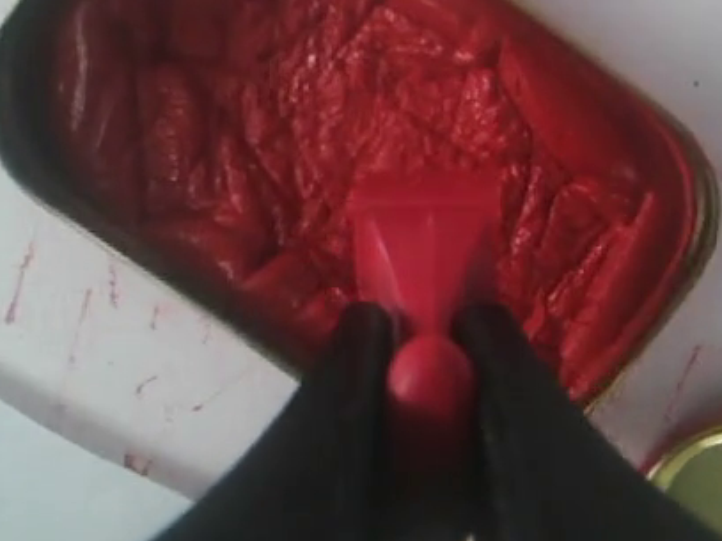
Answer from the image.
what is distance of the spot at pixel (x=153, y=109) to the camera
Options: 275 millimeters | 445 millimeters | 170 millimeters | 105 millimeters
170 millimeters
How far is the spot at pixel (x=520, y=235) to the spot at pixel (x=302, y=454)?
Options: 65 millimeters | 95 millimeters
95 millimeters
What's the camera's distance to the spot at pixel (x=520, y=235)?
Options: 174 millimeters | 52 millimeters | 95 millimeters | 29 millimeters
174 millimeters
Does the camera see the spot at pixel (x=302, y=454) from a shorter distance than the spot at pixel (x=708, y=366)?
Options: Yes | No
Yes
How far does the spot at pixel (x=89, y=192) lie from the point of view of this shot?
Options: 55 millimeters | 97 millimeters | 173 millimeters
173 millimeters
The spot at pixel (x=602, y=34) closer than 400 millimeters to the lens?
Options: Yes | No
Yes
